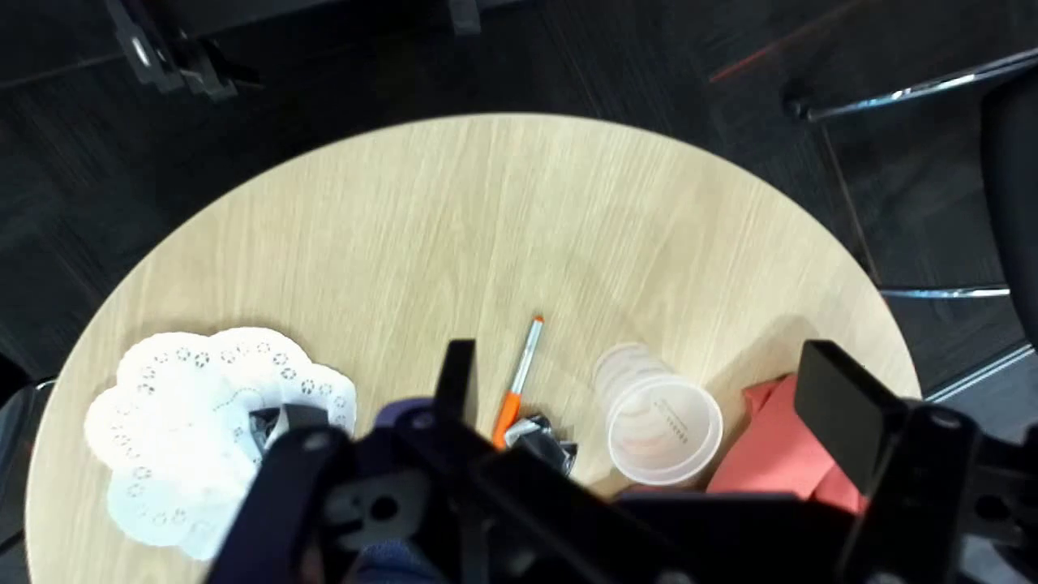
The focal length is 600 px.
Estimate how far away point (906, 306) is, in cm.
152.3
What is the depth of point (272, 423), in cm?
50.5
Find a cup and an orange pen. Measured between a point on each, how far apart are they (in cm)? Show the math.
Cup: pixel (665, 422), depth ~ 52.5 cm
Orange pen: pixel (513, 398), depth ~ 55.2 cm
Offset in the image plane ~ 13.5 cm
Depth offset = 55.2 - 52.5 = 2.7 cm
Distance = sqrt(offset in the image plane**2 + depth offset**2) = sqrt(13.5**2 + 2.7**2) = 13.8 cm
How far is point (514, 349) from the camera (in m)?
0.545
